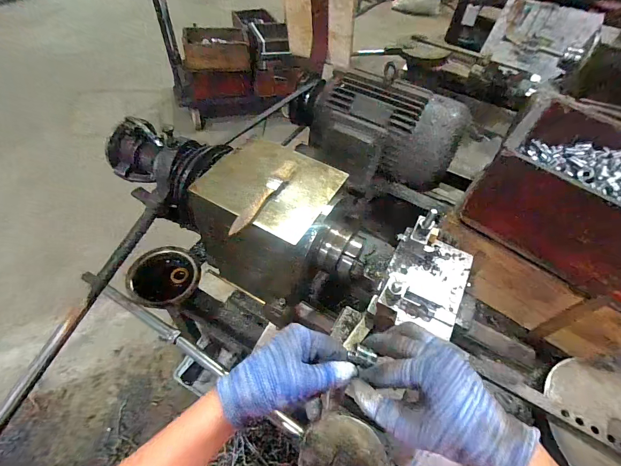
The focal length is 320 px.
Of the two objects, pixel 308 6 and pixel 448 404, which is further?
pixel 308 6

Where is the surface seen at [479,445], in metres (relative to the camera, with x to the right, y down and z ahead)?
(0.123, 0.155, 0.238)

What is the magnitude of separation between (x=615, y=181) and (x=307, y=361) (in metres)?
0.563

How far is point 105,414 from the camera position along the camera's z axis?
3.675 ft

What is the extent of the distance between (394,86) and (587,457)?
25.97 inches

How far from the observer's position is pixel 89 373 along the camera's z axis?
3.754 ft

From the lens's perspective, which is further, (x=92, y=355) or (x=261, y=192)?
(x=92, y=355)

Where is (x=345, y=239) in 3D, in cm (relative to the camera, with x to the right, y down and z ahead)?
(4.8, 0.9, 46.0)

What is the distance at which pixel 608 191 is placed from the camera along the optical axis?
516mm

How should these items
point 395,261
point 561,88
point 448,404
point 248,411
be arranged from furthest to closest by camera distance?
point 561,88 → point 395,261 → point 248,411 → point 448,404

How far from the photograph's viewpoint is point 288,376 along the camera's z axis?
27.0 cm

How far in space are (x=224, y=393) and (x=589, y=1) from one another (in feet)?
9.618

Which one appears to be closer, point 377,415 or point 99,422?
point 377,415

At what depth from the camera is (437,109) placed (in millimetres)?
630

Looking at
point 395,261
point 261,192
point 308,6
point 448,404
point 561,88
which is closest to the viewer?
point 448,404

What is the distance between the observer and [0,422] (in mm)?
337

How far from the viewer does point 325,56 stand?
0.901 meters

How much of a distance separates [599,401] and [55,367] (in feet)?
4.586

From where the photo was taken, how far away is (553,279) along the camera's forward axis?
0.570m

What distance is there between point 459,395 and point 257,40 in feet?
6.964

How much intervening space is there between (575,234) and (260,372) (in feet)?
1.770

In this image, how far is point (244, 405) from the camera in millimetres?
268

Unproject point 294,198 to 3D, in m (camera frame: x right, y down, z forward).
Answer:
(-0.023, -0.047, 0.439)
